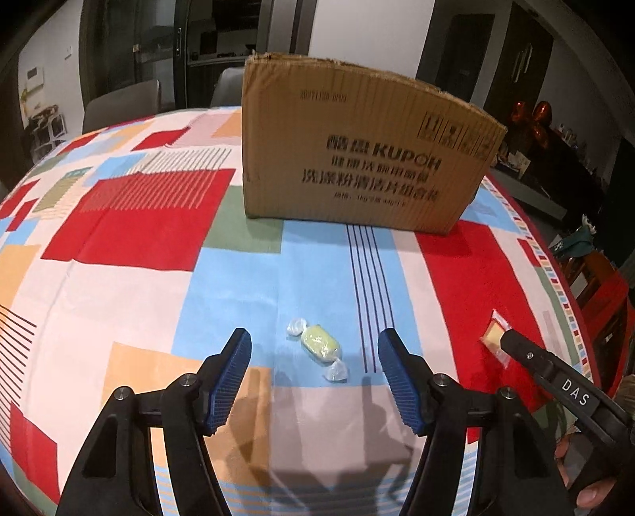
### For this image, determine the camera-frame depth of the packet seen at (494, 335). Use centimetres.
Around 17.2 centimetres.

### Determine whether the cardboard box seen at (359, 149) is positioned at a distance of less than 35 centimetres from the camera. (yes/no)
Yes

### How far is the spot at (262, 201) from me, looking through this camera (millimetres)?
About 216 millimetres.

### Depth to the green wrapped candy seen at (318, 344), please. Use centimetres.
I'd say 15.2 centimetres.

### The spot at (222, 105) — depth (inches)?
Approximately 21.2 inches.

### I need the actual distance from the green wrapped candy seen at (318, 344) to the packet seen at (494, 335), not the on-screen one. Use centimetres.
approx 16.3 centimetres

